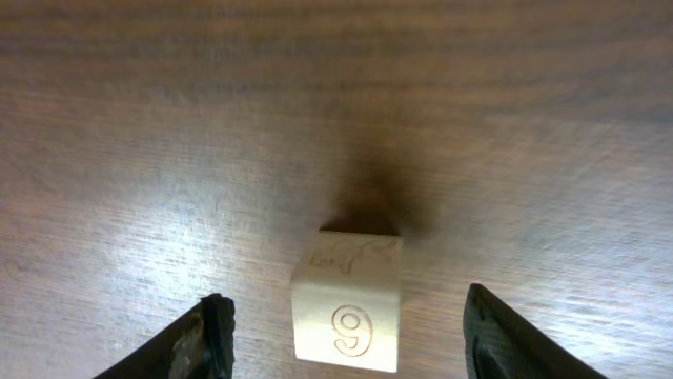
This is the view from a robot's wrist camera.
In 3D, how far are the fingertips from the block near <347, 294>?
approx. 1.2 centimeters
